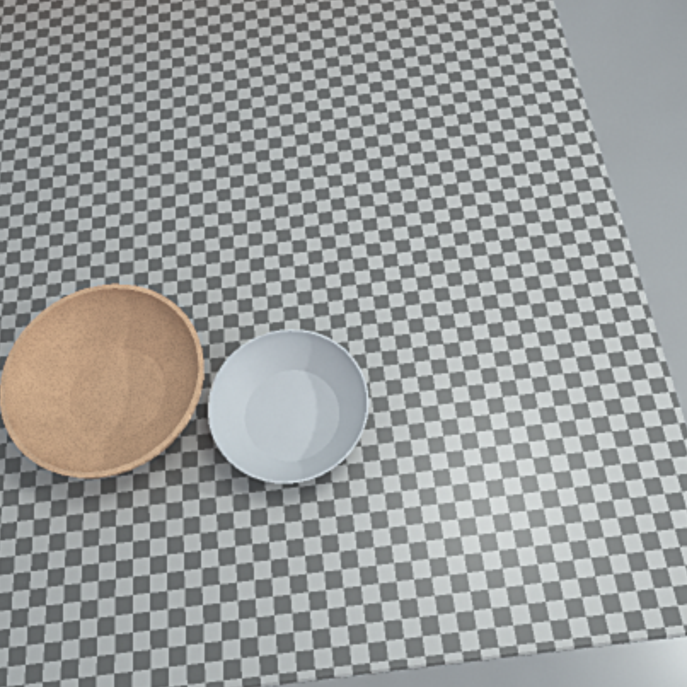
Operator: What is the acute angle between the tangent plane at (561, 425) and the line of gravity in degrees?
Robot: About 90 deg
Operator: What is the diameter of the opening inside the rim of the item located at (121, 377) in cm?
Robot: About 17 centimeters
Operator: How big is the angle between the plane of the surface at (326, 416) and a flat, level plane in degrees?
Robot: About 0 deg
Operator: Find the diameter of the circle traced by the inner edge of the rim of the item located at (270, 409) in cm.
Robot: About 14 centimeters
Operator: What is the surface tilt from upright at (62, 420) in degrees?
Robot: About 59 deg
